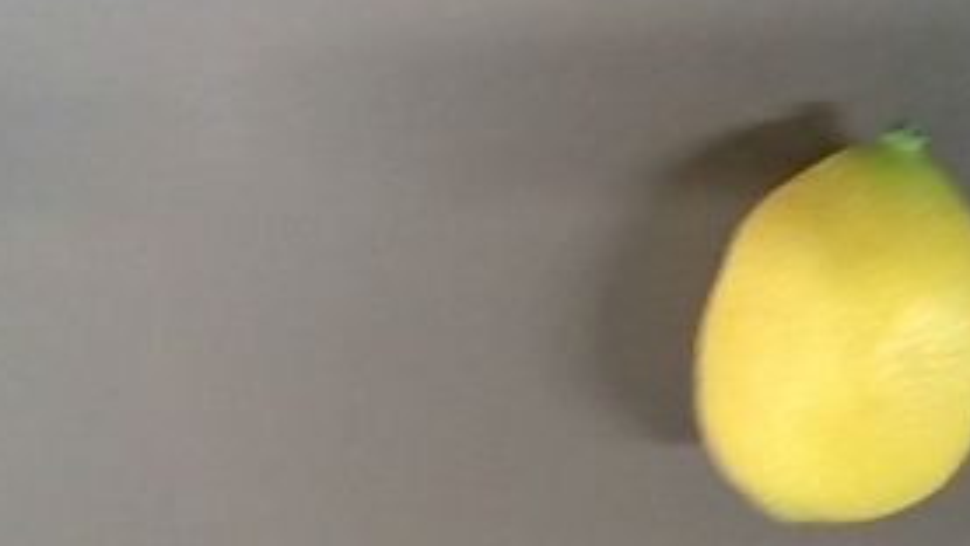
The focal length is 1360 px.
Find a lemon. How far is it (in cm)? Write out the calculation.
Position in the image: (856, 309)
Opposite edges: (775, 193), (925, 494)
Apparent size = √((925 − 775)² + (494 − 193)²) = 336 px
Physical size ≈ 7.4 cm
Depth = focal length × physical size / apparent size = 1360 × 7.4 / 336 = 30.0 cm
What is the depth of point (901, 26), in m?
0.31
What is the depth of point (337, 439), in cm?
36.9
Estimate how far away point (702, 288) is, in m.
0.34
